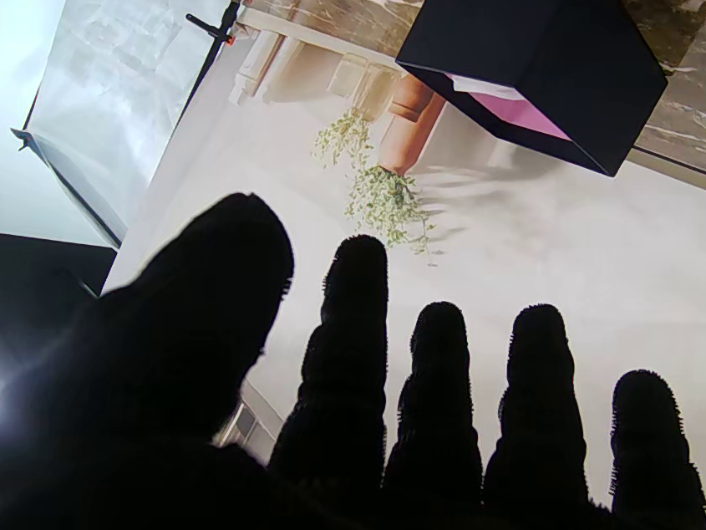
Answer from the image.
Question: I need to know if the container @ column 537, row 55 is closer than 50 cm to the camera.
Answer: Yes.

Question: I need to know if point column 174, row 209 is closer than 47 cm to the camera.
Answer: No.

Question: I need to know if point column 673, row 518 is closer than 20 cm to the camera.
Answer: Yes.

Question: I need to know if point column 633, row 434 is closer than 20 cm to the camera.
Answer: Yes.

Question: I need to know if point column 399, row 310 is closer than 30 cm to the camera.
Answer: No.

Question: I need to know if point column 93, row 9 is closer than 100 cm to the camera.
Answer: No.

